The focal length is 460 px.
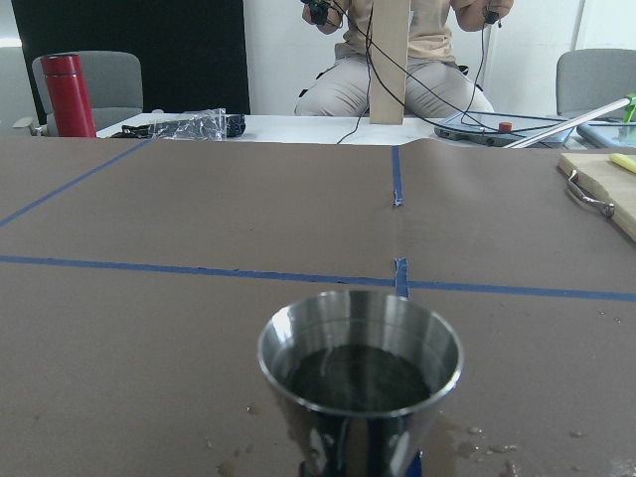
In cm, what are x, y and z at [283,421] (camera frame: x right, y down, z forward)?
(-1.8, 9.5, 24.3)

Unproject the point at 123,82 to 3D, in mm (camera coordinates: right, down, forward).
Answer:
(-902, -733, 2139)

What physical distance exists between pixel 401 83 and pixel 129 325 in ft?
3.64

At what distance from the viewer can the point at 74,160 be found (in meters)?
0.67

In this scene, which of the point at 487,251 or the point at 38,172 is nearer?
the point at 487,251

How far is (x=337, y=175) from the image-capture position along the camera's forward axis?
593 millimetres

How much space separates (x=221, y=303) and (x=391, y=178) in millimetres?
317

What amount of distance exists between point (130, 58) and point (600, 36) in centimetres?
229.2

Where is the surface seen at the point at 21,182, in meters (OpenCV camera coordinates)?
(-0.376, -0.075, 0.584)

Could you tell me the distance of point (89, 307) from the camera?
337 millimetres

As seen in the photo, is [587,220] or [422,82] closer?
[587,220]

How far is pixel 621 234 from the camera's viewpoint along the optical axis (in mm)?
434

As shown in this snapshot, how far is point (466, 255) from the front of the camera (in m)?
0.40

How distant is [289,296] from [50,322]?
168 millimetres

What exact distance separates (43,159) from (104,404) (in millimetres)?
547

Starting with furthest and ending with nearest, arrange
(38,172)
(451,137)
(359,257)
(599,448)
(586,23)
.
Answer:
1. (586,23)
2. (451,137)
3. (38,172)
4. (359,257)
5. (599,448)

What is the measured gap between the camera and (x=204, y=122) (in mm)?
1047

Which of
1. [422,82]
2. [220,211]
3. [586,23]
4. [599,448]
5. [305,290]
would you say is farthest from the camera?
[586,23]

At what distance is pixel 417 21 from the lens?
156.5 cm

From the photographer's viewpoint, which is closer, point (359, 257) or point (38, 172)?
point (359, 257)

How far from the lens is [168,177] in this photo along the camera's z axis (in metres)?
0.59

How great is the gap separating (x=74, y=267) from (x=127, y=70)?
202.4 cm

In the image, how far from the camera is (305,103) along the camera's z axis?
4.858 feet
